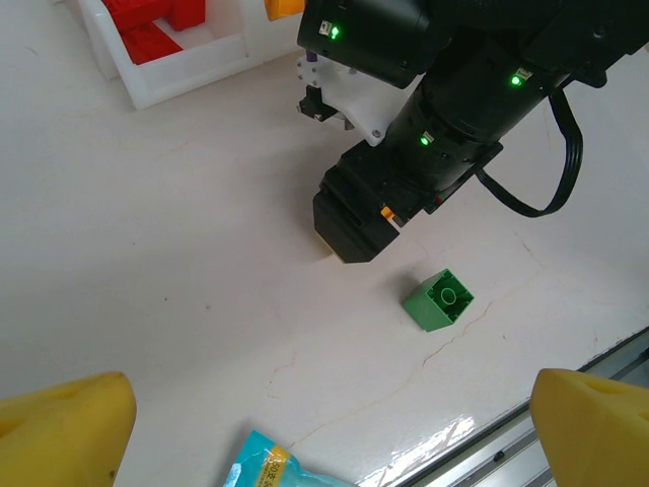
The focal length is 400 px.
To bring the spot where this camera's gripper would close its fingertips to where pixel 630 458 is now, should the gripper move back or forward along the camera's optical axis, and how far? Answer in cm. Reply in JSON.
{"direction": "back", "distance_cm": 2.9}

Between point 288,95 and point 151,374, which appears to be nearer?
point 151,374

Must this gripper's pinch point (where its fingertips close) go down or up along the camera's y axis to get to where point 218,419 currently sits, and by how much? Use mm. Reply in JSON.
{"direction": "down", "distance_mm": 83}

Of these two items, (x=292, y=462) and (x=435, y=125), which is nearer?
(x=435, y=125)

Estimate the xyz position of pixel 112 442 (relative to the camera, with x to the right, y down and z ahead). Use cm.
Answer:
(-4.7, 4.4, 8.6)

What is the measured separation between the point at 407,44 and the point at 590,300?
35.3cm

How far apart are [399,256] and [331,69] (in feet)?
0.55

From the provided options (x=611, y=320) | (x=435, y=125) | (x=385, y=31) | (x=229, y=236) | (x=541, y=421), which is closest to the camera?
(x=541, y=421)

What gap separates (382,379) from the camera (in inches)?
12.02

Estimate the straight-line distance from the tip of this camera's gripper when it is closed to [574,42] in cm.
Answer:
14.5

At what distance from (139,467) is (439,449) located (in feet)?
0.69

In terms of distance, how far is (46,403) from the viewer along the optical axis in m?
0.07

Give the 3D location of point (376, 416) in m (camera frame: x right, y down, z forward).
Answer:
(0.038, 0.129, 0.294)

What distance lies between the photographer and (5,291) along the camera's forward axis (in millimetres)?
255

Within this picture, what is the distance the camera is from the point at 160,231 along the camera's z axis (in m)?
0.30

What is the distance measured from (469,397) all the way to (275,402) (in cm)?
15.8

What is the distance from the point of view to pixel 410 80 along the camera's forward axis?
7.27 inches

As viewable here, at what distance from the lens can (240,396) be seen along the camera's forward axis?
0.27m

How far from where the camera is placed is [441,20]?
16.4 cm

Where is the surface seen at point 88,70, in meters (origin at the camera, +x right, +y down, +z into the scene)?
(-0.196, -0.143, 0.328)

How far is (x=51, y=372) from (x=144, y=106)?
0.649 feet

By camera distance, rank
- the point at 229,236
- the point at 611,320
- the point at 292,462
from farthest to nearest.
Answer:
1. the point at 611,320
2. the point at 229,236
3. the point at 292,462

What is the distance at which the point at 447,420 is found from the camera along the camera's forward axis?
30.9 centimetres

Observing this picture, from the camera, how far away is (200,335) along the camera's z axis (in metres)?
0.28

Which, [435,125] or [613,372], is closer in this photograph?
[435,125]

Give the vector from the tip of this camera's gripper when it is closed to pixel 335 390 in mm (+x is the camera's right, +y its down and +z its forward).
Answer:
(6, 73, 199)

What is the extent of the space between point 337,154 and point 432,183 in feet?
0.49
